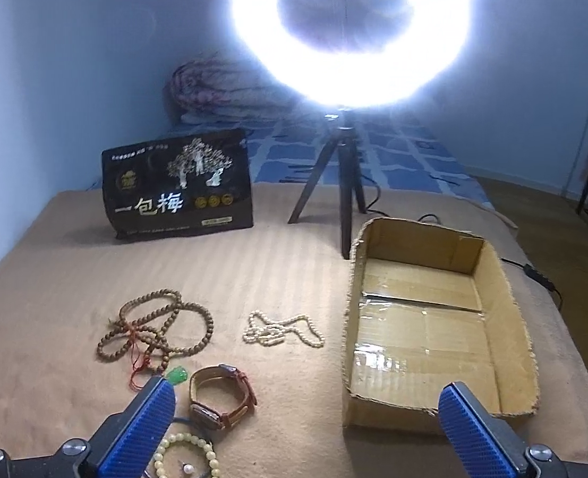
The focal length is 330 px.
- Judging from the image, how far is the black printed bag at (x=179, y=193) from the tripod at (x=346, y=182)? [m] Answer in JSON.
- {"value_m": 0.244}
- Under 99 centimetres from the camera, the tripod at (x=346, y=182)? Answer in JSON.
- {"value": true}
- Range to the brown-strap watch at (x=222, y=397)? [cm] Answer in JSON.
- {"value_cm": 26.9}
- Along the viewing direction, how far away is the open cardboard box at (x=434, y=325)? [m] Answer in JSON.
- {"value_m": 0.329}
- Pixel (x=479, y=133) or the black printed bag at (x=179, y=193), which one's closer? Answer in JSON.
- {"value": "black printed bag at (x=179, y=193)"}
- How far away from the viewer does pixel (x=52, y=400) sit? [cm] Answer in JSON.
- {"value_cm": 24.6}
